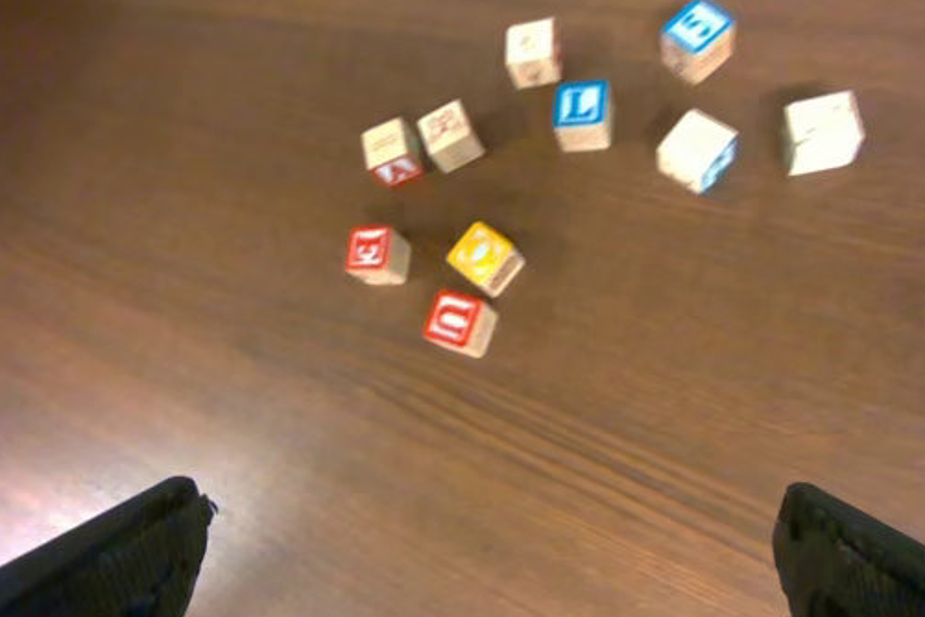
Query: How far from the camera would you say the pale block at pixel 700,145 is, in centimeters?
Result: about 33.8 cm
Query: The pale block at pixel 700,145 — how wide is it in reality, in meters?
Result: about 0.038 m
